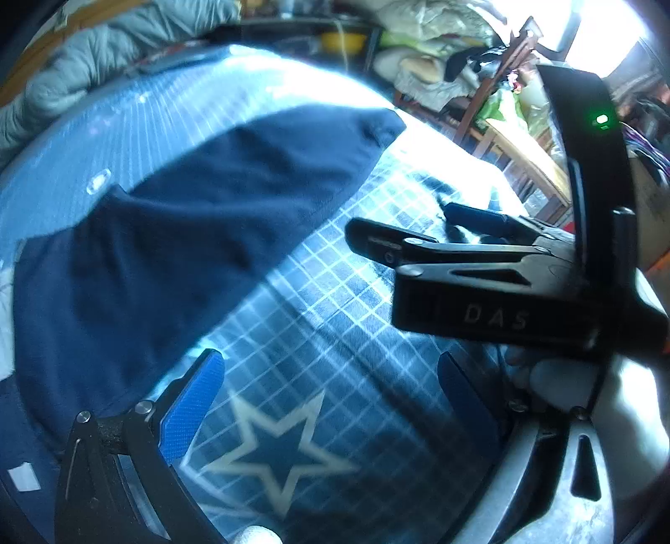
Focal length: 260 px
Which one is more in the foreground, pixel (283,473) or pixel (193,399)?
Closer: pixel (193,399)
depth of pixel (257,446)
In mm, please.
Approximately 113 mm.
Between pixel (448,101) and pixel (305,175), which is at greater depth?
Looks like pixel (448,101).
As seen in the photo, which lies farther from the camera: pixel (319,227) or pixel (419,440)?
pixel (319,227)
